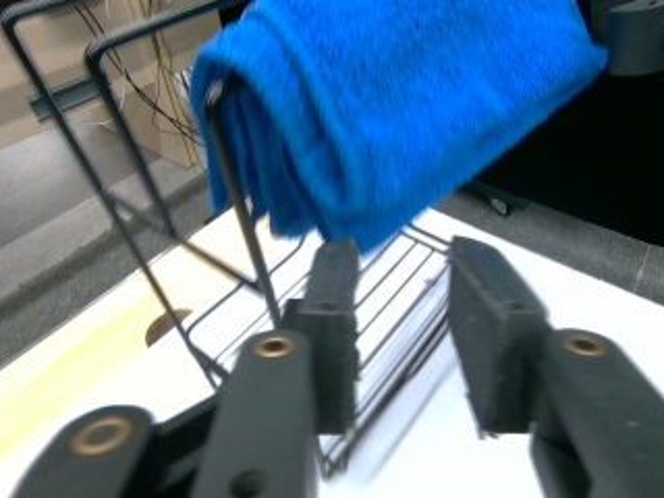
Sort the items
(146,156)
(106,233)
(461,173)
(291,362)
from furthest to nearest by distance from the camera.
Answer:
(146,156), (106,233), (461,173), (291,362)

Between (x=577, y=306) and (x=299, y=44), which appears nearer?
(x=299, y=44)

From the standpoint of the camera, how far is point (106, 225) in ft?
4.75

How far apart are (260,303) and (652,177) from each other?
3.399 ft

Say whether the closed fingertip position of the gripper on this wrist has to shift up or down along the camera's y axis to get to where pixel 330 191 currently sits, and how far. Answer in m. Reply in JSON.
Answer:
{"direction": "up", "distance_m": 0.022}

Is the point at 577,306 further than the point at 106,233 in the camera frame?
No

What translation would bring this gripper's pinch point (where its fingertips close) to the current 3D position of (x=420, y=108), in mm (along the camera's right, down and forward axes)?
(9, -47, 13)

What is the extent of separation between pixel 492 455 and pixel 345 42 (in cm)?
28.2

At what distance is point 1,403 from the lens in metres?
0.37

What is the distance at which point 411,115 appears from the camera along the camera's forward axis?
4.89 inches

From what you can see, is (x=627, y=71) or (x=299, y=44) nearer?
(x=299, y=44)

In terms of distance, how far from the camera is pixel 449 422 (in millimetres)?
312

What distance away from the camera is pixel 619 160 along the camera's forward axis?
3.388 feet

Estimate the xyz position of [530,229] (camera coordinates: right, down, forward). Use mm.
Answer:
(565, -56, 1250)

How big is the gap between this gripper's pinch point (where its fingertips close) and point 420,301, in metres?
0.28

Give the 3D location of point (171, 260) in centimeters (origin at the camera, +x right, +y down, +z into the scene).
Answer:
(-16.4, 1.2, 47.0)

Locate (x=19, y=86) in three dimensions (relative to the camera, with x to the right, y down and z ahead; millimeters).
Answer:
(-765, -400, 1144)

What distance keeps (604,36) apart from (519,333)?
0.15 metres

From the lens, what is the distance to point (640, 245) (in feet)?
3.83

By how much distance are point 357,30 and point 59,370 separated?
38.9 cm

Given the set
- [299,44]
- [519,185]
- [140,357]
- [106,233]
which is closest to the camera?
[299,44]

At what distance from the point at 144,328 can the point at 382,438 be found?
0.23 m

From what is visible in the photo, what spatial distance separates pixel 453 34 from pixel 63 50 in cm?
134.3

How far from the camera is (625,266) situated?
112.7 centimetres

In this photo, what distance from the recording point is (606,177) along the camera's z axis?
107.8 centimetres

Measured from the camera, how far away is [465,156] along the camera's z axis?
0.448ft

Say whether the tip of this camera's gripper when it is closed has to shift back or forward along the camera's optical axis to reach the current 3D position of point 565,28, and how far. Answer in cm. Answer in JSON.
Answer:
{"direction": "forward", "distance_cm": 3.8}
